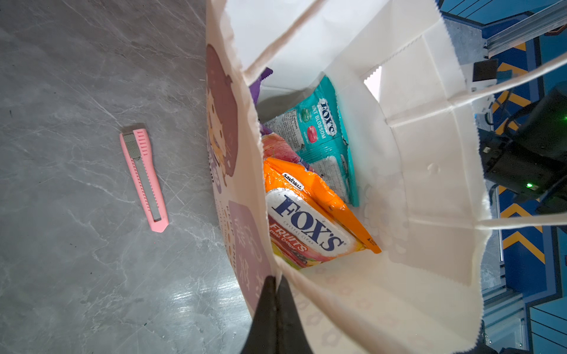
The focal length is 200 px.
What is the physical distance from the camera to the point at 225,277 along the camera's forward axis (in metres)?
0.329

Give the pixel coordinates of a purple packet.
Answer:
(255, 92)

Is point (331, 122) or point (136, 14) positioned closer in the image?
point (331, 122)

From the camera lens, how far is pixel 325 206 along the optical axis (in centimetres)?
18.1

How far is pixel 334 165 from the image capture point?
224mm

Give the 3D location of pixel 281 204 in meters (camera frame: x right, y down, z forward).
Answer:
(0.004, 0.025, 0.172)

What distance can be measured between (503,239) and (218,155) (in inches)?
37.03

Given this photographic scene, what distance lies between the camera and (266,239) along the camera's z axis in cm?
8.8

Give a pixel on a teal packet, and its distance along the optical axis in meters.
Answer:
[322, 131], 0.223 meters

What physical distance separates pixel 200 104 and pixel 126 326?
32.6 cm

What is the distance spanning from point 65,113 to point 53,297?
228 mm

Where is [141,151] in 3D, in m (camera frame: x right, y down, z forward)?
(-0.194, -0.030, 0.287)

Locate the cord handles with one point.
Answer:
[521, 221]

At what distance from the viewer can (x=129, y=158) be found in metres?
0.282

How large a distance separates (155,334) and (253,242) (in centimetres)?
31.8

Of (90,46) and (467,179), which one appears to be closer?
(467,179)

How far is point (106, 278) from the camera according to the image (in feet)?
0.911

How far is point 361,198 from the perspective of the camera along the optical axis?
8.72 inches

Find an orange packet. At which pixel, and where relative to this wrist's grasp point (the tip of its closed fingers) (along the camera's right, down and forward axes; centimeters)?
(306,220), offset (2.8, -1.2, 8.3)

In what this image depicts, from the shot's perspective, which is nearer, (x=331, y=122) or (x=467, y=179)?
(x=467, y=179)

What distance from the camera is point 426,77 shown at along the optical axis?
0.129 m
